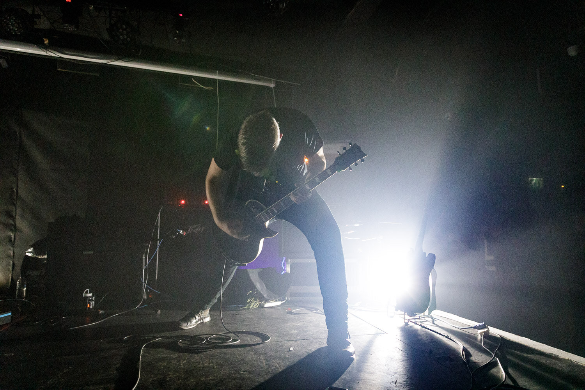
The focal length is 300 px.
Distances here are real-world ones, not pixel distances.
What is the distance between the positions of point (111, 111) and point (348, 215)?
4692 millimetres

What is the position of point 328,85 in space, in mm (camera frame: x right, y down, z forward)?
(675, -2062, 5695)

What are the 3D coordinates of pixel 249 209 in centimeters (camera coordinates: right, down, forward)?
(-35, 12, 241)

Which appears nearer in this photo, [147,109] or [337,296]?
[337,296]

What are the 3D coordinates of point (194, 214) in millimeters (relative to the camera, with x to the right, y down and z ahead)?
(-1431, 286, 4375)

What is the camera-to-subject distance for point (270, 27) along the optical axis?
5043mm

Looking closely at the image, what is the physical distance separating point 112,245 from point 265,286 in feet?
6.72

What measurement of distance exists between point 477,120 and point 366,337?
5304 millimetres

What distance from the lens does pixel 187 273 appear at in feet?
12.7

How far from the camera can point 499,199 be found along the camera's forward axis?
7234 millimetres

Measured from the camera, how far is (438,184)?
634 centimetres

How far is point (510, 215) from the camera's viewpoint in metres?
7.30

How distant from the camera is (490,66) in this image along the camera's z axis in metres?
4.97

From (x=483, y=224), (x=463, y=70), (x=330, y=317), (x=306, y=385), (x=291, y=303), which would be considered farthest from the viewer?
(x=483, y=224)

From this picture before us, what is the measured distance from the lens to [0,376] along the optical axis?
155cm

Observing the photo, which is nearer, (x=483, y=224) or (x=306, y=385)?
(x=306, y=385)

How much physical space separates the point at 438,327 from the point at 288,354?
1.45 metres

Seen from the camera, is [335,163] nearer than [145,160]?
Yes

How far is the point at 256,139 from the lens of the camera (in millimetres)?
2125

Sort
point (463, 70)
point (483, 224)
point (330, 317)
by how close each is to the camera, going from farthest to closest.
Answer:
1. point (483, 224)
2. point (463, 70)
3. point (330, 317)

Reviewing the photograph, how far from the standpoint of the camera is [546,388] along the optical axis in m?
1.40

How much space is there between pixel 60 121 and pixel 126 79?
1.32m

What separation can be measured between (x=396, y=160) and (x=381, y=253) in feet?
8.94
